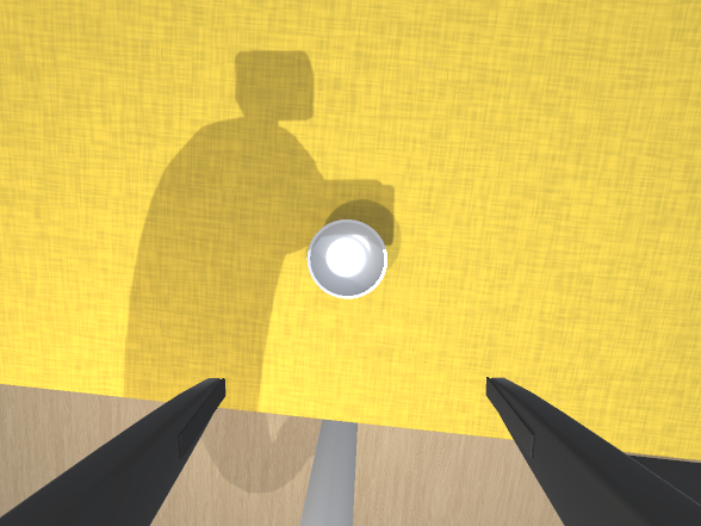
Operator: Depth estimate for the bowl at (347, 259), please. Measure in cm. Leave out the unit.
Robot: 39.1
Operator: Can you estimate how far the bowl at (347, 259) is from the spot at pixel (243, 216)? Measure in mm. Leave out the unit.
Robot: 119
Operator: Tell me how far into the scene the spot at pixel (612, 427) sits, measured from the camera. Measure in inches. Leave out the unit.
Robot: 16.2
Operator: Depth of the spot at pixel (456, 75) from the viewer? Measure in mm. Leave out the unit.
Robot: 361
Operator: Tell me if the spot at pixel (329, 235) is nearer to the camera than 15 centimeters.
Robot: Nope
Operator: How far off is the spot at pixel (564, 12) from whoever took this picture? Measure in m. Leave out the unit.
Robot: 0.348
